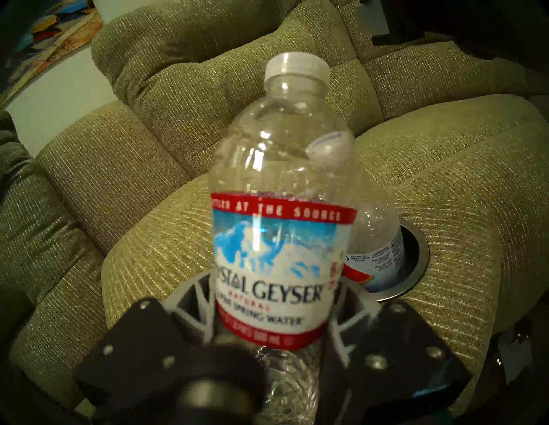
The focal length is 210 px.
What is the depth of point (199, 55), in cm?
50.5
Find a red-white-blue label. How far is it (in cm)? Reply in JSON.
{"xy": [279, 250], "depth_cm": 6.9}
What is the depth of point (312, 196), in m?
0.08
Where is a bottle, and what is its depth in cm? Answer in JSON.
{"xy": [275, 138], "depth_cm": 8.4}
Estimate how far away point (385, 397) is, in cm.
4.2
